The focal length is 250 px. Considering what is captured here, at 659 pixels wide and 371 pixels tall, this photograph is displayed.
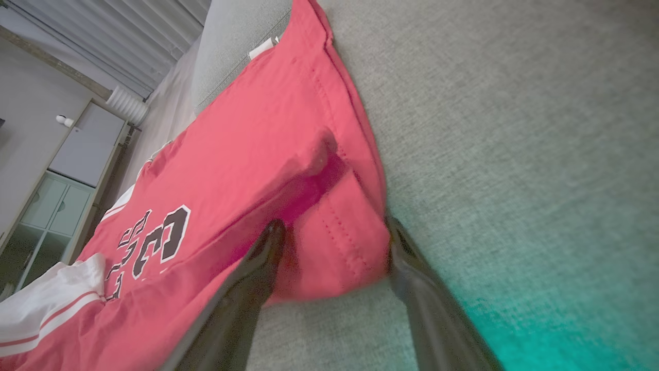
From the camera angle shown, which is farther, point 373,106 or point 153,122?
point 153,122

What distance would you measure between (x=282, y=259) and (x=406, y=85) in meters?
0.10

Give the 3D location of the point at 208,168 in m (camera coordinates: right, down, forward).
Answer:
(-0.096, -0.029, 0.199)

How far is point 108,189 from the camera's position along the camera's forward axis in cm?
243.0

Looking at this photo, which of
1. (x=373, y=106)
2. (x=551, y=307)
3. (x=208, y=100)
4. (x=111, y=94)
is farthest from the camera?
(x=111, y=94)

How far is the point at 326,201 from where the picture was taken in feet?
0.33

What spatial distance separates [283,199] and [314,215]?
0.048 feet

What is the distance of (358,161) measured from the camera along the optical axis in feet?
0.36

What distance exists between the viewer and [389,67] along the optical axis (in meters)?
0.13

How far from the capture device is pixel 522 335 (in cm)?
6.7

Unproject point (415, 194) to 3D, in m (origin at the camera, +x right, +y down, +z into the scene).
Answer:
(0.032, -0.005, 0.097)

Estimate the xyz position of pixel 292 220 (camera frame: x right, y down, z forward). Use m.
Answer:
(-0.016, 0.006, 0.109)

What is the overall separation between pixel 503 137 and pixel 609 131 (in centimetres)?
2.8

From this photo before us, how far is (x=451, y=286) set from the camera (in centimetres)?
8.0

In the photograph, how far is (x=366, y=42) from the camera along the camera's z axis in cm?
15.0

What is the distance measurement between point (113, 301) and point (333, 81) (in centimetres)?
22.7

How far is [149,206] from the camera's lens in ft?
0.82

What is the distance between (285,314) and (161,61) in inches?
164.37

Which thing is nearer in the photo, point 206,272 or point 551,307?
point 551,307

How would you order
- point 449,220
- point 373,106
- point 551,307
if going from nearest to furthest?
point 551,307 < point 449,220 < point 373,106

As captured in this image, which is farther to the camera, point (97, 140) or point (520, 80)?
point (97, 140)

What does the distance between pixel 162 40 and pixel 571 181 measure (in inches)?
162.27

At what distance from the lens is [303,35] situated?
0.19m
